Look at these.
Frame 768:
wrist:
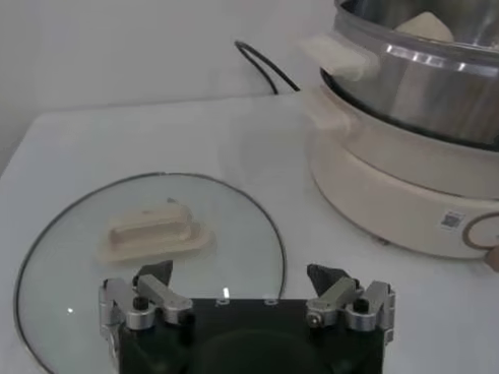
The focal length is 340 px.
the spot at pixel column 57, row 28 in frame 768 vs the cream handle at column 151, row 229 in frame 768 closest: The cream handle at column 151, row 229 in frame 768
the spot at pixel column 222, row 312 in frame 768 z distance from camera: 15.5 cm
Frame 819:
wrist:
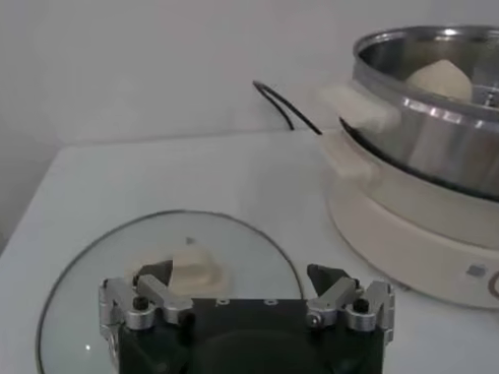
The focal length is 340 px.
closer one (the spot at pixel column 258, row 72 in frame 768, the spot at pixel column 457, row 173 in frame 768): The spot at pixel column 457, row 173 in frame 768
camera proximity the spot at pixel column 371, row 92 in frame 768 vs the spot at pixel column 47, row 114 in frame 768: The spot at pixel column 371, row 92 in frame 768
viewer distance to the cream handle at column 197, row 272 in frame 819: 34.9 cm
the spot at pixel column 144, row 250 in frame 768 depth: 33.4 cm
